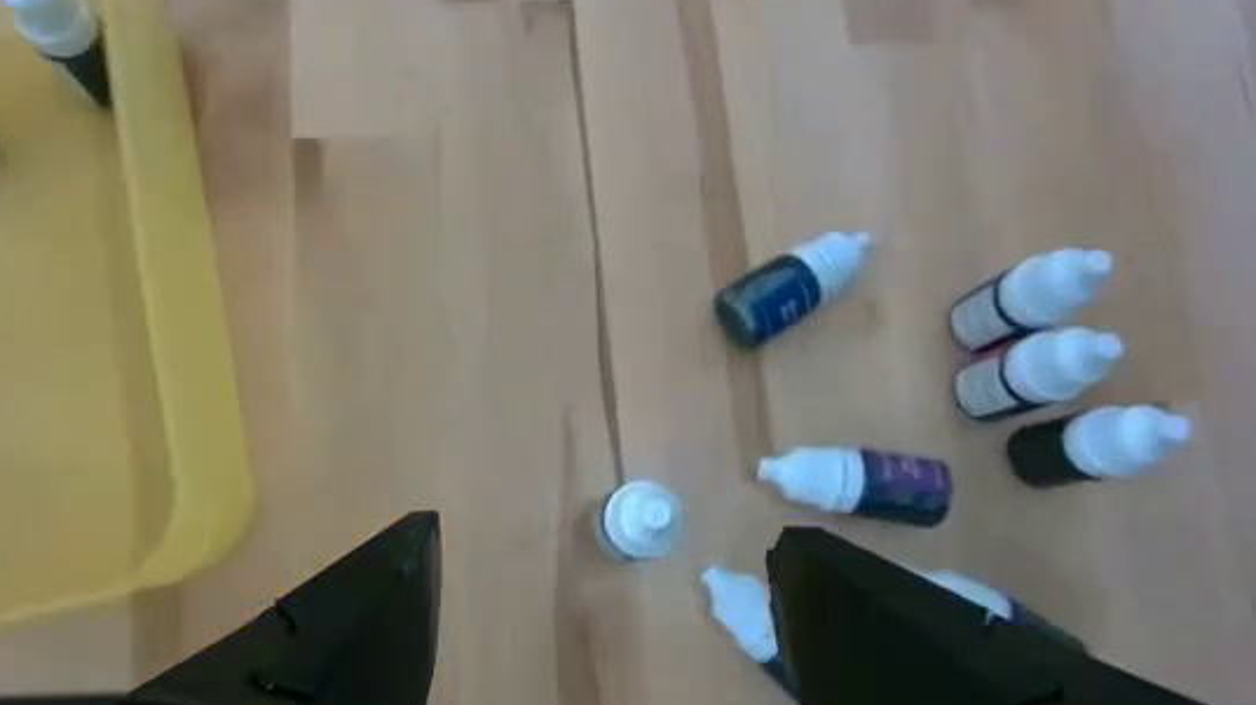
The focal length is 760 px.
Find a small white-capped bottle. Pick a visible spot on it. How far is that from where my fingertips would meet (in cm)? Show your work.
Where the fingertips would meet: at (615, 549), depth ≈ 11.0 cm
Small white-capped bottle: at (1032, 300), depth ≈ 19.2 cm
Forward = object depth − fingertip depth = 19.2 − 11.0 = 8.2 cm
Right of the fingertips ≈ 11.4 cm
Down from the fingertips ≈ -4.9 cm
Distance = √(forward² + right² + down²) = √(8.2² + 11.4² + (-4.9)²) = 14.9 cm
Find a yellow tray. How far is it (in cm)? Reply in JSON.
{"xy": [10, 354], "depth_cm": 20.7}
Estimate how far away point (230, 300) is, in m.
0.214
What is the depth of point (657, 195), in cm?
22.6
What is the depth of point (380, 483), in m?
0.206
